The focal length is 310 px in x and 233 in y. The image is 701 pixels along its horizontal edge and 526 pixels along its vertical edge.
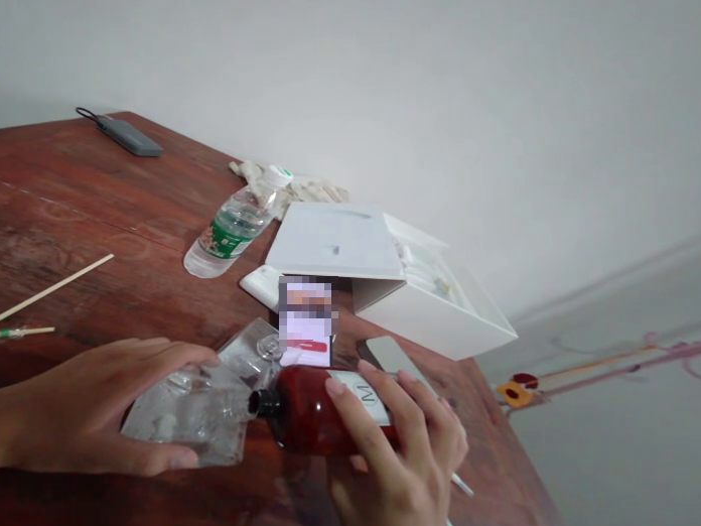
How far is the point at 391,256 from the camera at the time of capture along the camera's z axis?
0.54 metres

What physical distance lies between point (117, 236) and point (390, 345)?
43.6cm

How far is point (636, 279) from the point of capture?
148.4cm

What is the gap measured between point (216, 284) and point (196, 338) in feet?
0.35

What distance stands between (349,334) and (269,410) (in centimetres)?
27.7

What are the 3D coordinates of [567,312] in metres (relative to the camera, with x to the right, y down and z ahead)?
(0.838, 0.244, 1.586)

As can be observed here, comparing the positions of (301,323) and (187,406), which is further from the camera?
(301,323)

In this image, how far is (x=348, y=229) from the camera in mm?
609

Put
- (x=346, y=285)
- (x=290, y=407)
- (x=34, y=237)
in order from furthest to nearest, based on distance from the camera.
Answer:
1. (x=346, y=285)
2. (x=34, y=237)
3. (x=290, y=407)

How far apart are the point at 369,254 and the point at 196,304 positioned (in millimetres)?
288

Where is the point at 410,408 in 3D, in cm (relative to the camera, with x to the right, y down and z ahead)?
(3.7, 13.3, 26.1)

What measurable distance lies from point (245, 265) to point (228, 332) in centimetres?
15.2

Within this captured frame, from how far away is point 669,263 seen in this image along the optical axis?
144.4 centimetres

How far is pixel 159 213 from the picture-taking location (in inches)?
17.67

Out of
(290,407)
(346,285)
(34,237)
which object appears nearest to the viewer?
(290,407)

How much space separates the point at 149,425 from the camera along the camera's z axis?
226 millimetres

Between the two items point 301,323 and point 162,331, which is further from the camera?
point 301,323

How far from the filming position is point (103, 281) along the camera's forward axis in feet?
1.01

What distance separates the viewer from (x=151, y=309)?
0.33m

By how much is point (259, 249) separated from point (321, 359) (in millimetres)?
254

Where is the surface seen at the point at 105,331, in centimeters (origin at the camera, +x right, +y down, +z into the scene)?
(-23.9, 9.4, 28.0)

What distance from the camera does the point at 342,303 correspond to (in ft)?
1.84

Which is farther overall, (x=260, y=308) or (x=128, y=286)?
(x=260, y=308)
